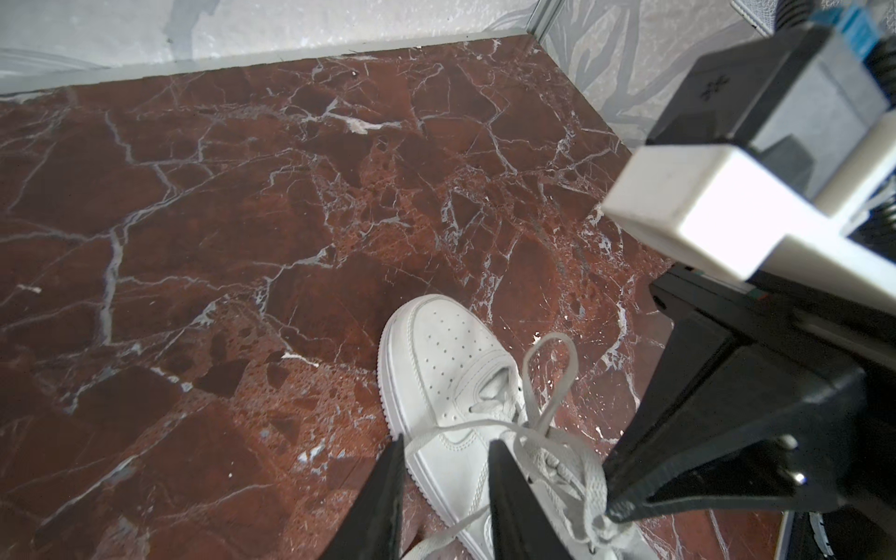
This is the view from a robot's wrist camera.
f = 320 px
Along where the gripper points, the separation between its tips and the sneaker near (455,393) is 10 cm.
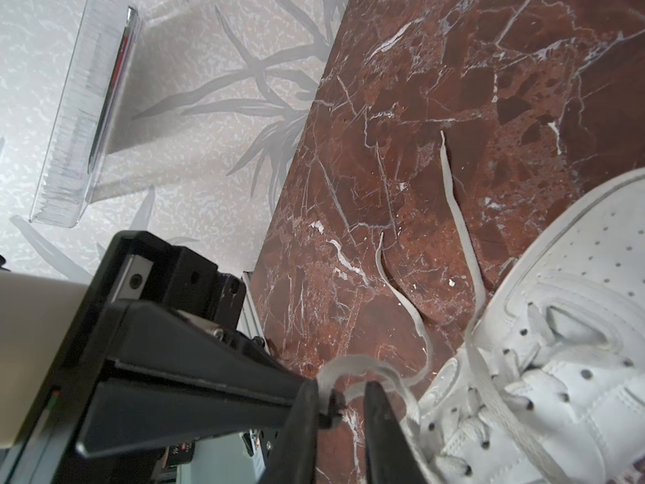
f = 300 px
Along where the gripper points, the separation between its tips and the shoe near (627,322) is 3 cm.
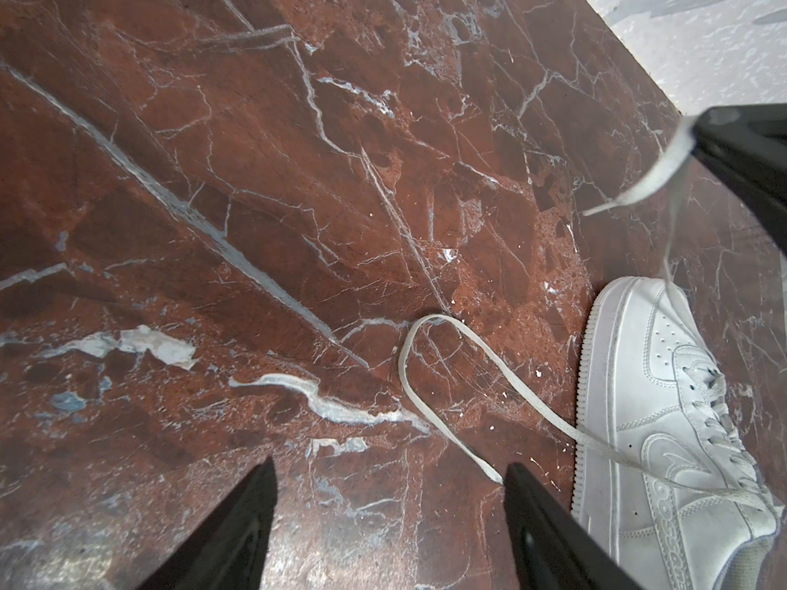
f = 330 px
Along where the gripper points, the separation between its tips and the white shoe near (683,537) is 6 cm.
